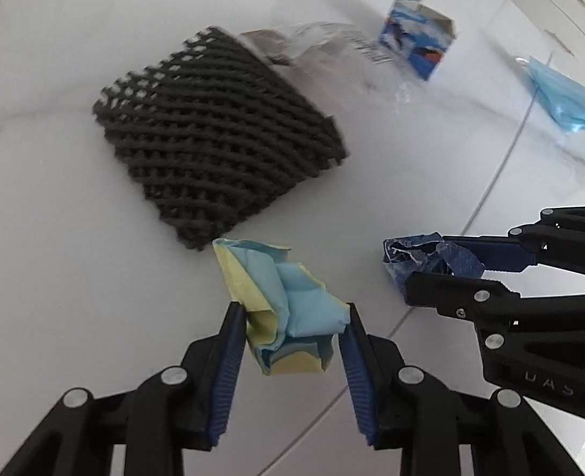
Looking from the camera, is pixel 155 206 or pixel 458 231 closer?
pixel 155 206

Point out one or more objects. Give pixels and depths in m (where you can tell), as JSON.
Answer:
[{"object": "wrapper", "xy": [403, 257], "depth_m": 0.160}, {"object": "blue face mask", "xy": [570, 101]}, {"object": "black mesh mat", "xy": [216, 150]}, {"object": "white table", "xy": [1, 236]}, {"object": "clear plastic bag", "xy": [328, 47]}, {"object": "small blue carton", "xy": [416, 34], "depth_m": 0.216}]

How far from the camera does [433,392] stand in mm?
68

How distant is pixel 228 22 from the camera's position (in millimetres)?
227

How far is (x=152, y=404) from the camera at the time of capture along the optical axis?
0.064 meters

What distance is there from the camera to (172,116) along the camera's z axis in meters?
0.156

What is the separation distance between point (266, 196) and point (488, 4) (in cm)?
52.6

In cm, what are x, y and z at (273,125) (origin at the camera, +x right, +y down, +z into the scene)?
(-1.0, -5.9, 16.6)

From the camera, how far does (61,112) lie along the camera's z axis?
0.176 m

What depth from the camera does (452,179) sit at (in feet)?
0.690

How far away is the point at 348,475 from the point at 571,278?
239 mm

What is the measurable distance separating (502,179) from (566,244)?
0.409ft

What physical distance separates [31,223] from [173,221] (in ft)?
0.313

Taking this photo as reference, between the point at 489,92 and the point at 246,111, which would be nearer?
the point at 246,111

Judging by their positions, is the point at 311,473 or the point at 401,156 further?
the point at 401,156

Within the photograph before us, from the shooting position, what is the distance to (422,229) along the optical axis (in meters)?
0.192

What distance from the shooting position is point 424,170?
20.8 centimetres

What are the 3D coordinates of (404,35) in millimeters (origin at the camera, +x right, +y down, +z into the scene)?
(93, -167, 225)
